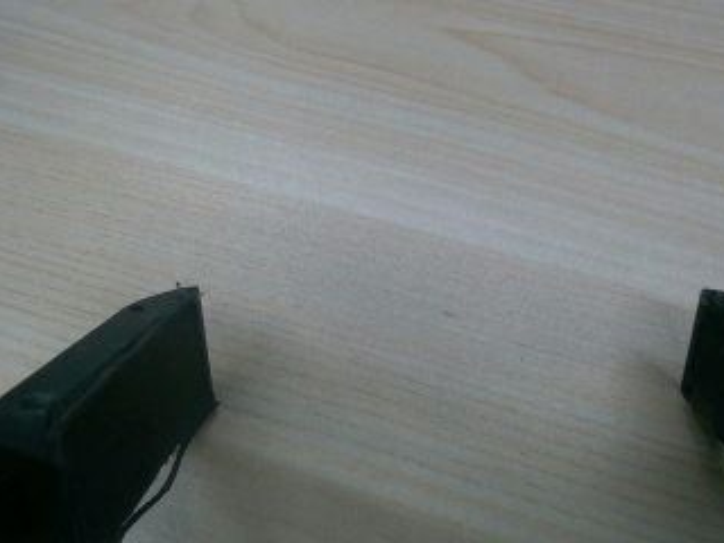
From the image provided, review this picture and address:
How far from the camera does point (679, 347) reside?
0.097 meters

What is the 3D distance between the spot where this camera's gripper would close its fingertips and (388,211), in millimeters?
24

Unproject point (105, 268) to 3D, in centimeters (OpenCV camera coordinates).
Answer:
(-5.7, -0.1, 11.5)

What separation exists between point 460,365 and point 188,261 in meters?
0.065

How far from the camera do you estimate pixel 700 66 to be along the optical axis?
131 mm

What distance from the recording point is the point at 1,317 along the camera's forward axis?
0.111 metres

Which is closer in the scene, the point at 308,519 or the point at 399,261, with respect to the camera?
the point at 308,519

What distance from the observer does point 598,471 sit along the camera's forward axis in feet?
0.287

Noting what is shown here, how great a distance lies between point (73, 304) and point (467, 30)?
0.416ft

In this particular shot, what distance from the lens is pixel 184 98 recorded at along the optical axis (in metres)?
0.138

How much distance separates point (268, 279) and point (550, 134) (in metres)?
0.080

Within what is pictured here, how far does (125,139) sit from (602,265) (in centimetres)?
12.3

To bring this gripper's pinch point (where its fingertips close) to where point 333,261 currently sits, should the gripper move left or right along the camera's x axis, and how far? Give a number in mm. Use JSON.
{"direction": "left", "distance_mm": 24}

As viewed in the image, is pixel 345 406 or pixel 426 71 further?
pixel 426 71

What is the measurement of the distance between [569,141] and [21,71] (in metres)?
0.154

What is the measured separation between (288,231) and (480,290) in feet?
0.151

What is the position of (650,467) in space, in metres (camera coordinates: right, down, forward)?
(0.054, 0.037, 0.087)

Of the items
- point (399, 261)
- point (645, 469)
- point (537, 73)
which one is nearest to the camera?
point (645, 469)

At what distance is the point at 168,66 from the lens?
0.145 meters

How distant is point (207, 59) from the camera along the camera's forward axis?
0.476 feet

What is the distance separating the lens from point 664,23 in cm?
14.0

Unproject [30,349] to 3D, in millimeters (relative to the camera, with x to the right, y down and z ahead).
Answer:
(-69, 16, 107)

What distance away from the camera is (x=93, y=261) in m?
0.116

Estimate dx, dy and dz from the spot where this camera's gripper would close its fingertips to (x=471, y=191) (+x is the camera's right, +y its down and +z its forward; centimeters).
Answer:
(0.9, -2.6, 0.7)

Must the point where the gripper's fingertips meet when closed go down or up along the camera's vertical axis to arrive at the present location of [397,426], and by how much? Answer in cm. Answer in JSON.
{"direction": "down", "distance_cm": 2.3}

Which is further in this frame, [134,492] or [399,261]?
[399,261]

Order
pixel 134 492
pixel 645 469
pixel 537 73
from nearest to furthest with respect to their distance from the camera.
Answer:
1. pixel 134 492
2. pixel 645 469
3. pixel 537 73
